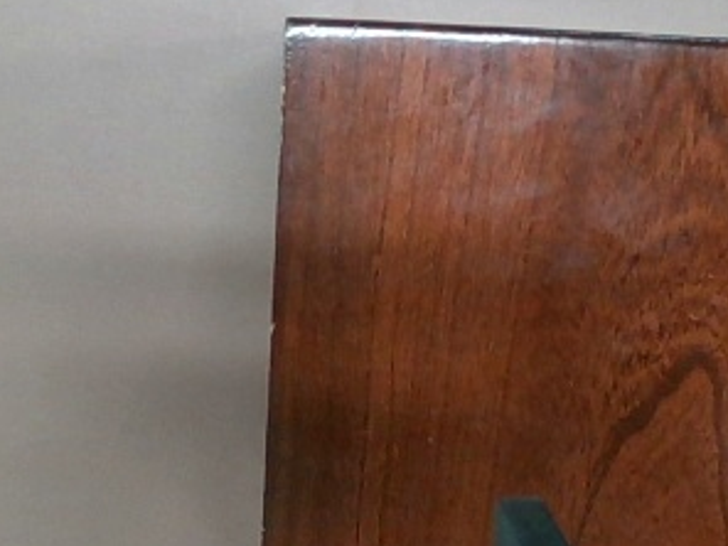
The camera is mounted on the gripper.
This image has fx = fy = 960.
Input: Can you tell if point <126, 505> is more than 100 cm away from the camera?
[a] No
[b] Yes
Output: [a]
